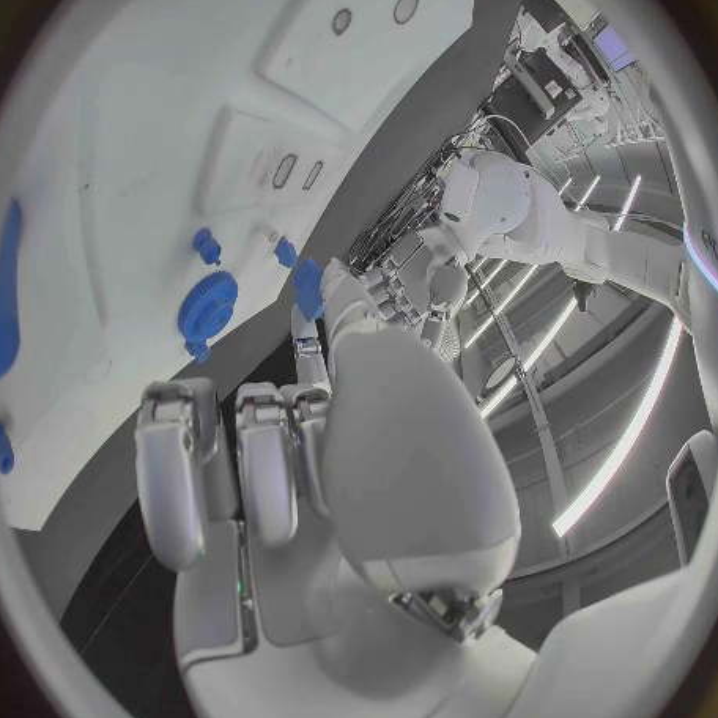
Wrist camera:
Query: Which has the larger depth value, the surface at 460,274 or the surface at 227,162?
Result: the surface at 460,274
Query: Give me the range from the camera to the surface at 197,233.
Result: 10.1 cm
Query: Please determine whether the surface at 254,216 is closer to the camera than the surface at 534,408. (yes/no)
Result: yes
